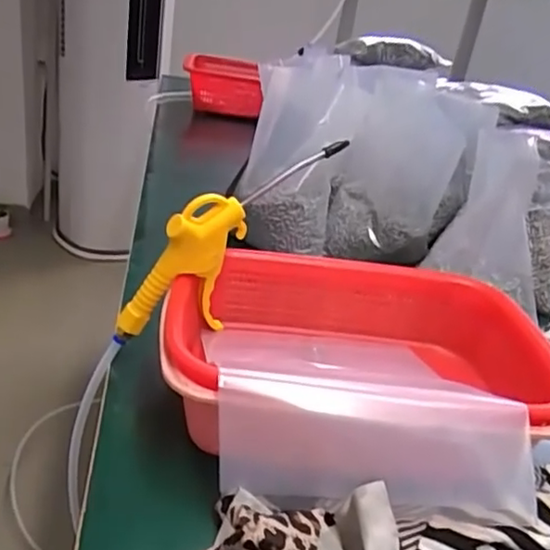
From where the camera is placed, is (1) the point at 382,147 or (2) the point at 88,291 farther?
(2) the point at 88,291

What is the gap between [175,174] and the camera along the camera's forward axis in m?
1.019

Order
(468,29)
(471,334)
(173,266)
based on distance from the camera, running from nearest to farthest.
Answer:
(173,266) < (471,334) < (468,29)

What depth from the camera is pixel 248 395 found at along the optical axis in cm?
39.4

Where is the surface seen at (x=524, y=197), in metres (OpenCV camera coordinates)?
(0.236, -0.073, 0.628)

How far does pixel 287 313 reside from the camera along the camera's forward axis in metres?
0.589

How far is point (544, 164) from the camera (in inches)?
32.10

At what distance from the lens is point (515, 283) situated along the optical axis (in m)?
0.644

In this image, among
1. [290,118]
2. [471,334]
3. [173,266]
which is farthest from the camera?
[290,118]

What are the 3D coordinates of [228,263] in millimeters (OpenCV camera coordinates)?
(-43, -10, 575)

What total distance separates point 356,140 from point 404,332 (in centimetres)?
30.2

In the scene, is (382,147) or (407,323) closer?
(407,323)

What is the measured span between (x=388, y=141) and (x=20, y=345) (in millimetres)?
1350

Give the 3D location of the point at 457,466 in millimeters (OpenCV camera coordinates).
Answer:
(113, 120, 397)

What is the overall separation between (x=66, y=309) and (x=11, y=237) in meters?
0.749

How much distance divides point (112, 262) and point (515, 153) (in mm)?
2037

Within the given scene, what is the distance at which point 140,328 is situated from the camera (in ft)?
1.687

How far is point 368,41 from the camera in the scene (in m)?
1.414

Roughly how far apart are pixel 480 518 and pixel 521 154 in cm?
34.8

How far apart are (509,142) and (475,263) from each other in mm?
117

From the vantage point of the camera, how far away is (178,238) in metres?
0.489

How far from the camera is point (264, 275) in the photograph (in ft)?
1.904
